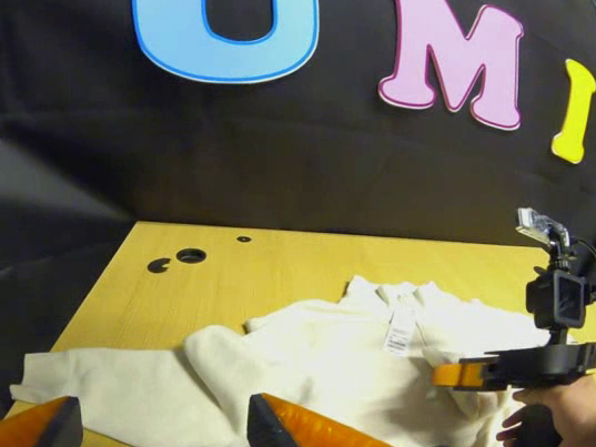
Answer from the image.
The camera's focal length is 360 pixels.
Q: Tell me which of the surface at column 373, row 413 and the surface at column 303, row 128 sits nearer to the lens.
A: The surface at column 373, row 413.
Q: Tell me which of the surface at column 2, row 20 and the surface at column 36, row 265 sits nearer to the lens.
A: The surface at column 2, row 20.
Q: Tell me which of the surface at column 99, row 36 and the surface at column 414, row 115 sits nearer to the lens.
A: The surface at column 99, row 36.
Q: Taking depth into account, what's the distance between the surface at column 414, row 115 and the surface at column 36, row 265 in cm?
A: Around 79.7 cm.
